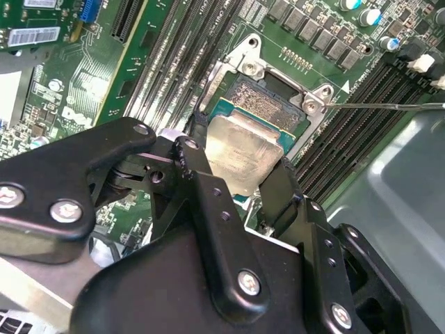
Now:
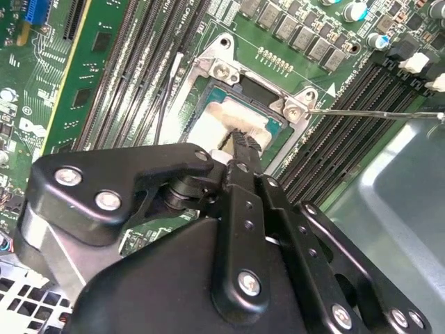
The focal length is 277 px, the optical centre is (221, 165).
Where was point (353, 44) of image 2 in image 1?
[367, 45]
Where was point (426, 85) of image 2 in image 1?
[431, 83]
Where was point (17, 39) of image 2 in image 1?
[71, 35]
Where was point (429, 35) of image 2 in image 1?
[434, 39]
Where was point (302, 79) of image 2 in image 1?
[319, 76]
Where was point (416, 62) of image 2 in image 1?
[423, 63]
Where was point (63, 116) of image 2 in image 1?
[110, 104]
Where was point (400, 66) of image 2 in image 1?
[408, 66]
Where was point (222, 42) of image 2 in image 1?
[250, 42]
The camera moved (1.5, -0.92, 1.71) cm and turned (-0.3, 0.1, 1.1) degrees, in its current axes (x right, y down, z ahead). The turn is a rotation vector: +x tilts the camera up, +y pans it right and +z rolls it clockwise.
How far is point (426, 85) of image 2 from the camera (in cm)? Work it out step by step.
Match in image 1: (431, 83)
Lens distortion: small
Corrected for the turn = (431, 83) rotated by (0.3, -0.1, -1.1) degrees = (429, 78)
Parallax in y = 78 - 85 = -7 px, too small to triangulate
Depth ≈ 14.5 cm
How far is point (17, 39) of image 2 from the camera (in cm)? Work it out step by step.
Match in image 1: (71, 35)
Lens distortion: small
Corrected for the turn = (71, 35) rotated by (0.3, -0.1, -1.1) degrees = (68, 36)
Parallax in x = 68 - 17 = 51 px
Pixels from centre = 68 - 221 = -153 px
Depth = (focal length · move right - pixels from centre · move ahead) / parallax = (277 · 1.5 - (-153) · 1.71) / 51 = (415.5 - (-261.63)) / 51 = 677.13 / 51 = 13.3 cm
